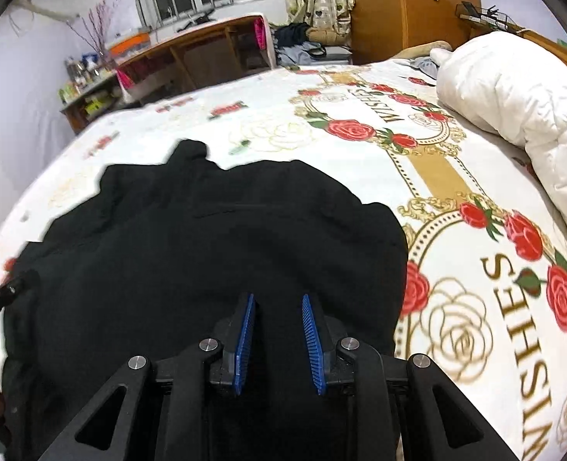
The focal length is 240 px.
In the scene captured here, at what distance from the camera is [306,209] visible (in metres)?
0.207

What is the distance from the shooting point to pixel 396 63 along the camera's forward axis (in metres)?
0.768

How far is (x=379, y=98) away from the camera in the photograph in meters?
0.513

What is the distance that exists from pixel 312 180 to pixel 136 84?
1315 millimetres

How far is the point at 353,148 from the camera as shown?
351 mm

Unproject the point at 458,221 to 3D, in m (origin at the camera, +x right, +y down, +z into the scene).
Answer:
(0.216, -0.013, 0.235)

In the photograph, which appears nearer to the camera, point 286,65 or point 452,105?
point 452,105

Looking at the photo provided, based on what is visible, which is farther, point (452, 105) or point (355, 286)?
point (452, 105)

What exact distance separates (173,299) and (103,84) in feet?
6.018

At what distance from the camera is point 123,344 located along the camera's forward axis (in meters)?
0.124

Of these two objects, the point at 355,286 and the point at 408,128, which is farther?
the point at 408,128

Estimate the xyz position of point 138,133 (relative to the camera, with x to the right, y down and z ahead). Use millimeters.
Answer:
(-446, -309, 595)

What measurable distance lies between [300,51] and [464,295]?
1448 millimetres

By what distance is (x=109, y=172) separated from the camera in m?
0.284

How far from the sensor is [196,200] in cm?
23.3

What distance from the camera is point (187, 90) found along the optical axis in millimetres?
1295

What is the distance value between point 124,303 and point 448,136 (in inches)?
22.07

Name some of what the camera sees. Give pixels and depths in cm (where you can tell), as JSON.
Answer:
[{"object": "rose bedspread", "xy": [452, 320], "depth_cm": 16.2}, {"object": "wooden desk", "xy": [201, 50], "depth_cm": 117.9}, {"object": "black coat", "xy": [209, 250]}]
